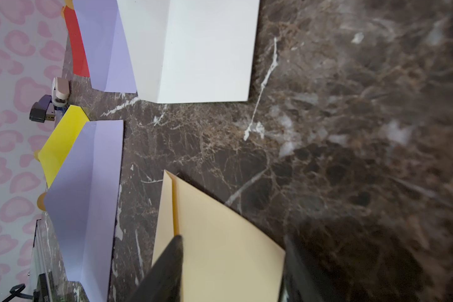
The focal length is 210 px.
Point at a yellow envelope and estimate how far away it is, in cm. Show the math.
Location: (57, 146)
Opposite edges: (43, 170), (81, 108)
Apparent size = √((81 − 43)² + (170 − 108)²) = 73 px
Real size ≈ 14.3 cm
Distance from the camera = focal length × real size ÷ apparent size = 210 × 14.3 ÷ 73 = 41.1 cm
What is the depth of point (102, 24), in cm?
30.0
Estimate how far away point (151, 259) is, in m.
0.18
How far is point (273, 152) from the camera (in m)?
0.11
